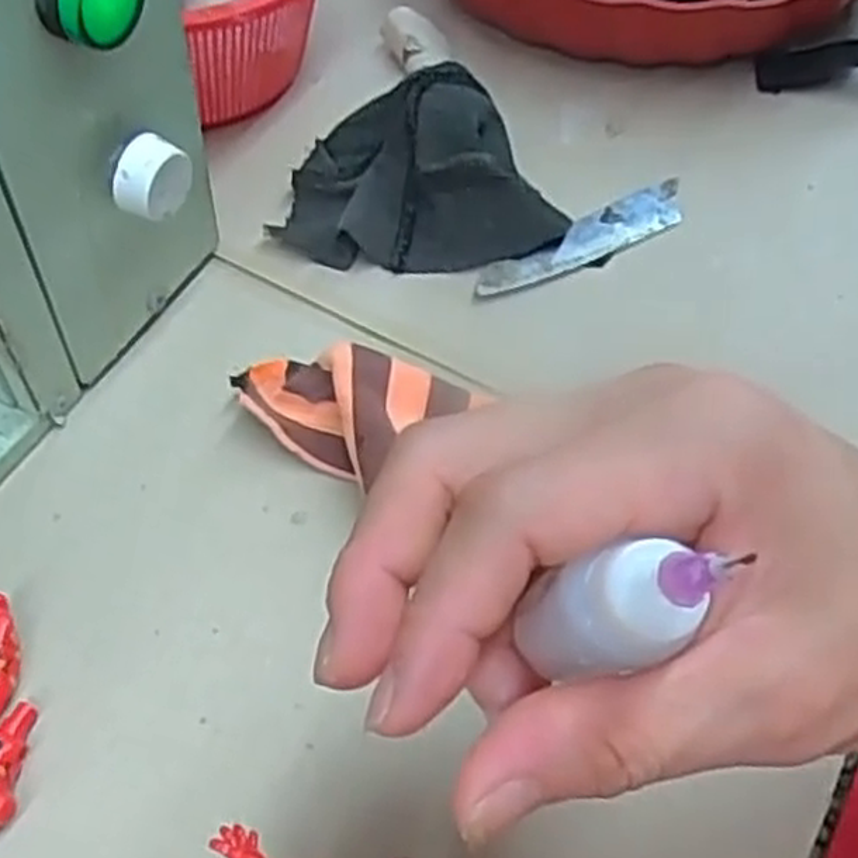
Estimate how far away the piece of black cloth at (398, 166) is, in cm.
41.0
